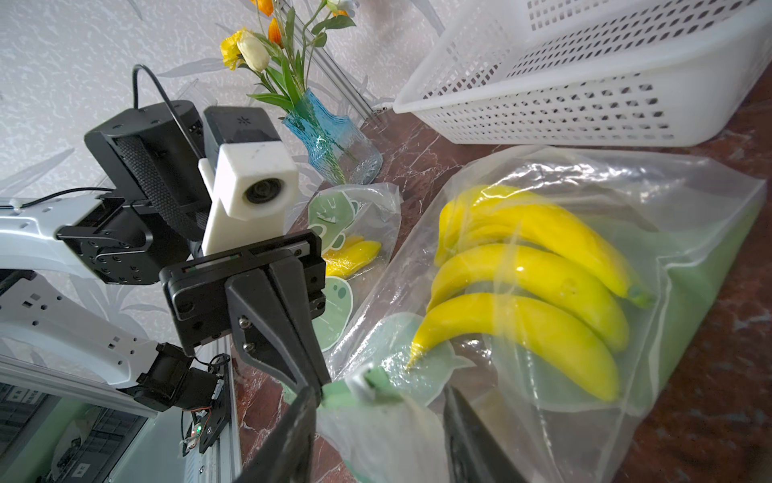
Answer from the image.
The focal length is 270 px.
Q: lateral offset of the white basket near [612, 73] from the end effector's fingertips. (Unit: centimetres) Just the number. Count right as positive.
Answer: 13.5
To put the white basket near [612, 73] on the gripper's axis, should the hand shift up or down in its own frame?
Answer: up
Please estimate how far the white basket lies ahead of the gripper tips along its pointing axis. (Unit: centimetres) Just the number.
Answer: 12.0
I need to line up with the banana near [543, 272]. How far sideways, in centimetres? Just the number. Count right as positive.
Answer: 11.4
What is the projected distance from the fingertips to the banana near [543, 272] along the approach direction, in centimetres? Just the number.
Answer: 9.8
